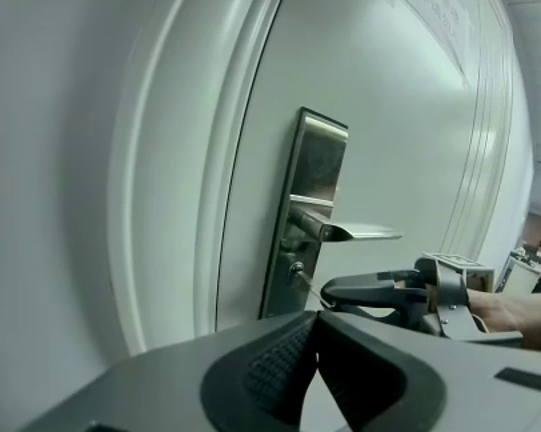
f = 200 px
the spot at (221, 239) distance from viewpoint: 23 cm
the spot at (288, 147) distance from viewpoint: 22 cm
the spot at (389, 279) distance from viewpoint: 18 cm
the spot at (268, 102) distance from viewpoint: 20 cm
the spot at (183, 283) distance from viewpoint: 22 cm
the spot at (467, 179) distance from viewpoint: 41 cm
